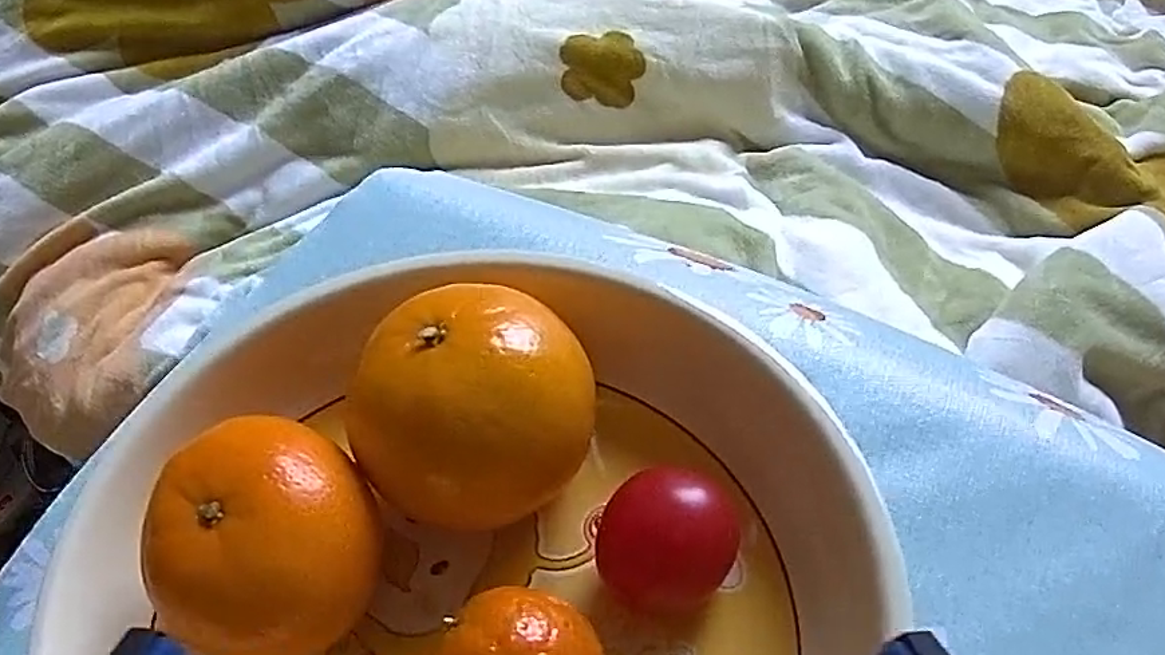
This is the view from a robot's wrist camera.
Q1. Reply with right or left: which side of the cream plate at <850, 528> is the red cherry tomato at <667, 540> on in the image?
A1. left

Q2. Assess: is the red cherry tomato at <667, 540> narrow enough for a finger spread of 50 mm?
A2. yes

